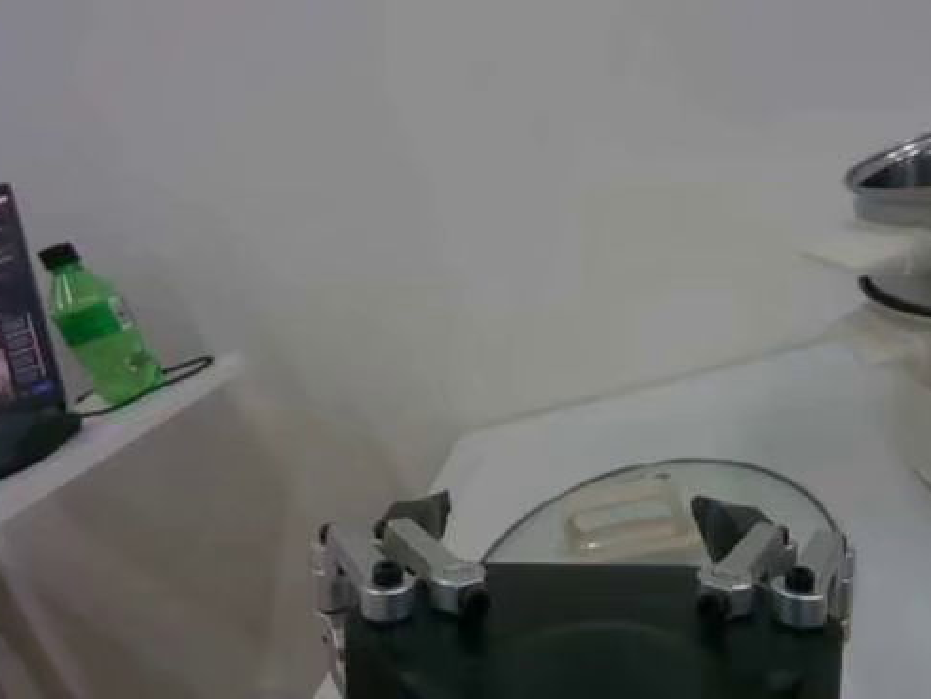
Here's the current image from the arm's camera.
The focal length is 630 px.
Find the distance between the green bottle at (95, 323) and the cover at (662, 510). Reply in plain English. Around 580 millimeters.
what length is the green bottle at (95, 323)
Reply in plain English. 167 millimeters, roughly.
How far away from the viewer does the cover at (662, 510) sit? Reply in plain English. Its depth is about 436 millimeters.
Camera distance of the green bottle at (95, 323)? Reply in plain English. I'd say 618 millimeters.
